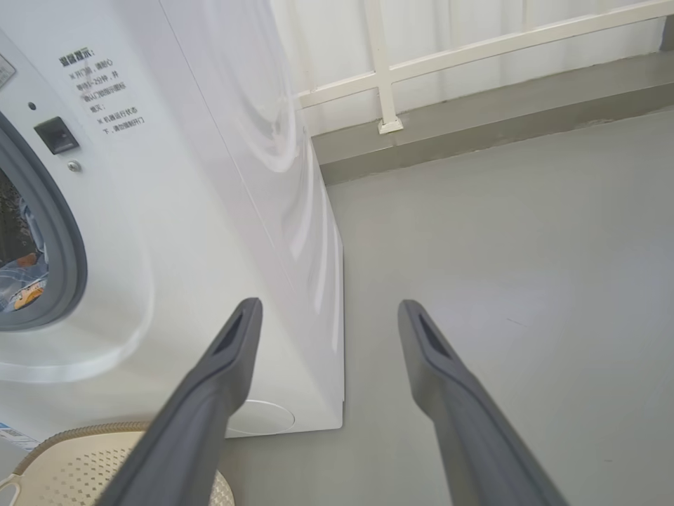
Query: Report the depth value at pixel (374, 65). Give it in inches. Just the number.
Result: 31.1
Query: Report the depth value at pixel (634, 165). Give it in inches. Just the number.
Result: 25.9
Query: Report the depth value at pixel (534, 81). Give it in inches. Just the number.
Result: 34.1
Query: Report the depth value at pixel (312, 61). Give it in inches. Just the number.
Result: 31.4
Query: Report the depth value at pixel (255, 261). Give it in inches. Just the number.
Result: 10.3
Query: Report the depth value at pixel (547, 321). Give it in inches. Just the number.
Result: 19.3
